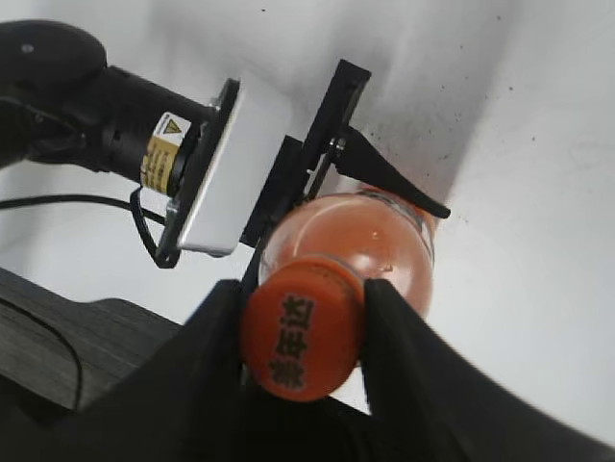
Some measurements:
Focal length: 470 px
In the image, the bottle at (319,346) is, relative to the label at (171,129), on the right.
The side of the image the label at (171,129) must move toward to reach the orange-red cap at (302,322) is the right.
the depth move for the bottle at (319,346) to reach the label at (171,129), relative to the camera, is farther
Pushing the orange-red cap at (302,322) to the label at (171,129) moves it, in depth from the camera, farther
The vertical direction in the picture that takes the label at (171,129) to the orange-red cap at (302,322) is down.
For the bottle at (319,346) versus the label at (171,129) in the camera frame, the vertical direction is down.
